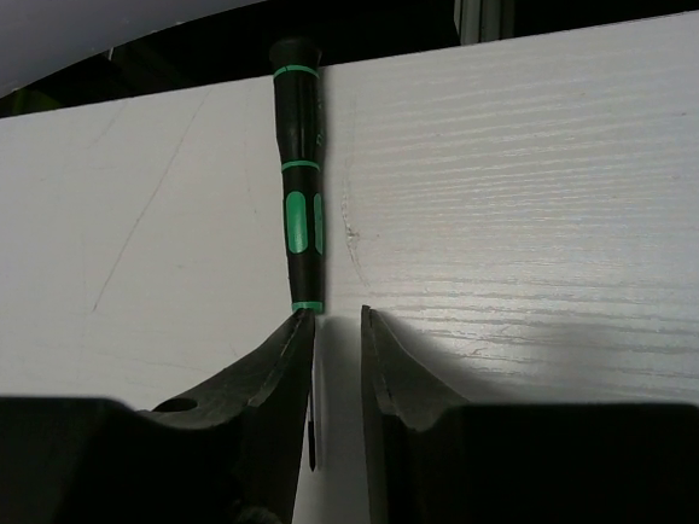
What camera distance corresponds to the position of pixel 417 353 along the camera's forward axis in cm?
14.2

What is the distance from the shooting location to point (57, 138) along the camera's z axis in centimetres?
23.2

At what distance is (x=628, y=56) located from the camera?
13.6 centimetres

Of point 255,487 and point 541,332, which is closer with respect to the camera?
point 255,487

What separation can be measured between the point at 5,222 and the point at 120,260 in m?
0.085

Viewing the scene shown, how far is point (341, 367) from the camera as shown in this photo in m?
0.150

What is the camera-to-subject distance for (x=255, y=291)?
169mm

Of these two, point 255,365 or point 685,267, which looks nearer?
point 255,365

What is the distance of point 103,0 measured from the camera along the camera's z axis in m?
0.228

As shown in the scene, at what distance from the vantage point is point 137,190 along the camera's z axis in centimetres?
20.3

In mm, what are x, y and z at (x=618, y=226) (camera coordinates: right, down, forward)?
(74, -10, 128)

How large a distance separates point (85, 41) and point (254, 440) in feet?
0.885

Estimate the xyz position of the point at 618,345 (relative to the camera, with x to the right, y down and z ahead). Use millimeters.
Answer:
(71, 22, 122)

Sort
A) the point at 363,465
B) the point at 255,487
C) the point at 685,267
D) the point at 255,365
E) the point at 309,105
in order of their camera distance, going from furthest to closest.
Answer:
the point at 309,105
the point at 363,465
the point at 685,267
the point at 255,365
the point at 255,487

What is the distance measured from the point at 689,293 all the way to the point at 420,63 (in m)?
0.108

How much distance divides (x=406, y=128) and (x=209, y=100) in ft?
0.292

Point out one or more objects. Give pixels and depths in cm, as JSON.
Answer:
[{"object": "black-green screwdriver", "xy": [298, 178], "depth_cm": 16.0}]

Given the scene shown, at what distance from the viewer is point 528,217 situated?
0.137 meters
